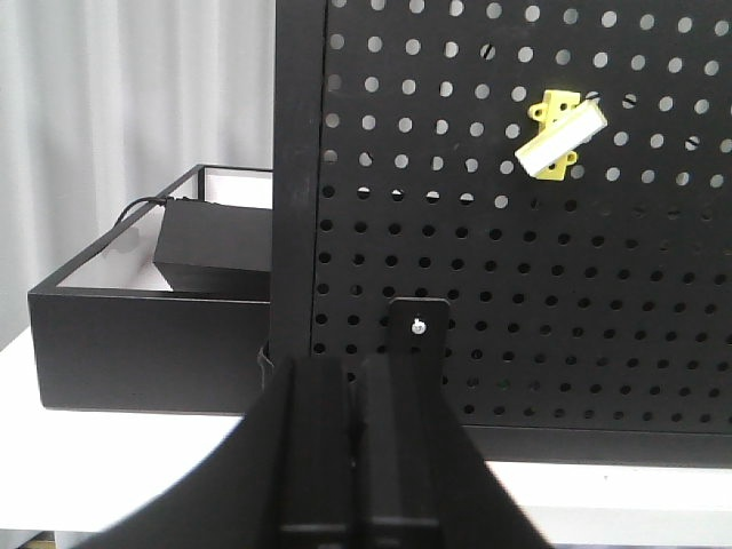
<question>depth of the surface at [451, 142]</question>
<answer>around 24.7 centimetres</answer>
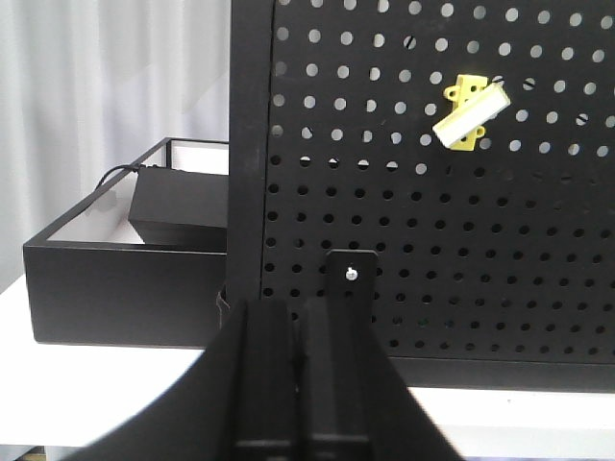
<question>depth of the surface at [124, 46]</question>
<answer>around 92.6 centimetres</answer>
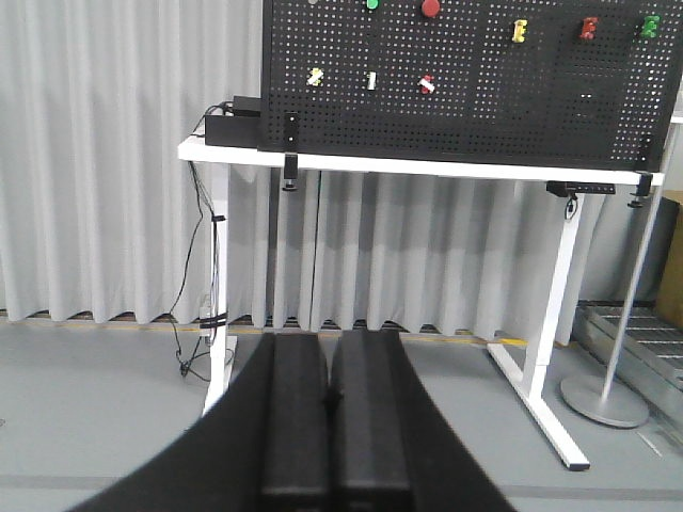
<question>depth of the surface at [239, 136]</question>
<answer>around 123.0 centimetres</answer>
